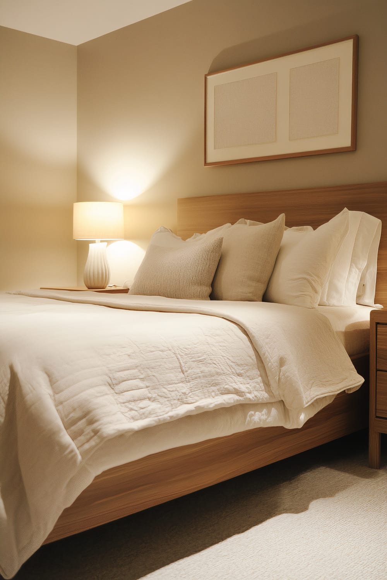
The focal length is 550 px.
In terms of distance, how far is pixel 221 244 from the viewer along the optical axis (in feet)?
8.84

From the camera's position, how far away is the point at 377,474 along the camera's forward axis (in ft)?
7.23

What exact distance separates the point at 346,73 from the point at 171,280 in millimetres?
1452

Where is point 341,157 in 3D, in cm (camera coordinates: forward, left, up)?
(298, -81, 72)

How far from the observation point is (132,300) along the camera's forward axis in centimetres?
244

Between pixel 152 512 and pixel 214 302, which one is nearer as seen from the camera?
pixel 152 512

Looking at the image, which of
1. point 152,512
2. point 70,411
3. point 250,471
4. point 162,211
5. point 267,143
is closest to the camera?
point 70,411

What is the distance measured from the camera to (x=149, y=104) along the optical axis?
4055 millimetres

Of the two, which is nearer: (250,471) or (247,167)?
(250,471)

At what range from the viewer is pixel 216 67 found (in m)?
3.58

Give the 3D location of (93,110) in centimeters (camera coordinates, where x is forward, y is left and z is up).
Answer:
(451, 83, 148)

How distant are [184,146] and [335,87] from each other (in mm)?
1203

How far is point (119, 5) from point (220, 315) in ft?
9.50

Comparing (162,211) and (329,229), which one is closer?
(329,229)

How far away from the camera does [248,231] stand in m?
2.69

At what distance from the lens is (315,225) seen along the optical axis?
3.01 metres

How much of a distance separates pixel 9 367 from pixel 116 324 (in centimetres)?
38

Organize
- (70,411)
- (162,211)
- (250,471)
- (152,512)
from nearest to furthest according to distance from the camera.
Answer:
(70,411) < (152,512) < (250,471) < (162,211)

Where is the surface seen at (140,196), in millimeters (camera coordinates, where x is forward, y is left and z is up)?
(4156, 404, 710)

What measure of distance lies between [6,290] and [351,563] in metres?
3.50

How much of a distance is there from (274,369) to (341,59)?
193 centimetres

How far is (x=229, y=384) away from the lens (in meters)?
1.68

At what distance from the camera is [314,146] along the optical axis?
121 inches
